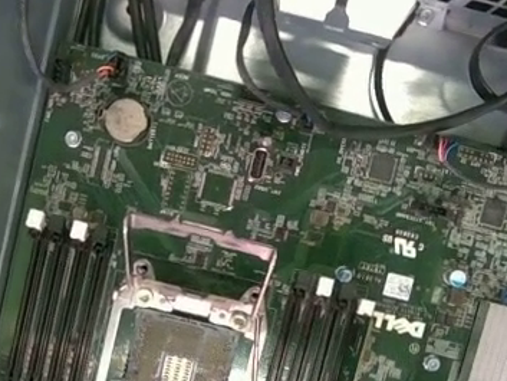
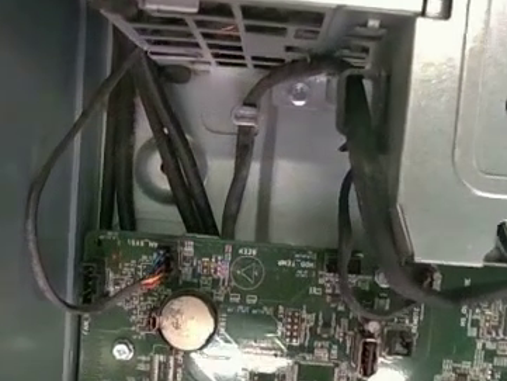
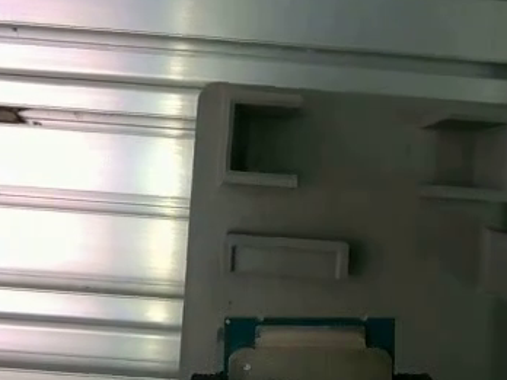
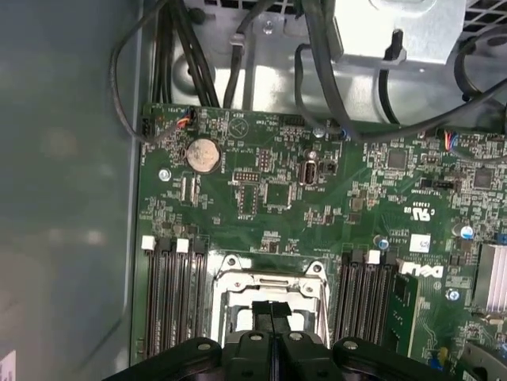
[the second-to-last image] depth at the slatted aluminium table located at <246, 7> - 0.280 m
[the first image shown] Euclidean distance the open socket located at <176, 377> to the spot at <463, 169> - 0.173 m
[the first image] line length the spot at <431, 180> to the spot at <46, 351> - 0.206 m
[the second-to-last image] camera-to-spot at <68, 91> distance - 0.283 m
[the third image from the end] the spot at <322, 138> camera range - 0.215 m
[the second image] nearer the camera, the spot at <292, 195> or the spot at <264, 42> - the spot at <264, 42>
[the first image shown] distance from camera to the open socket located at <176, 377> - 0.270 m
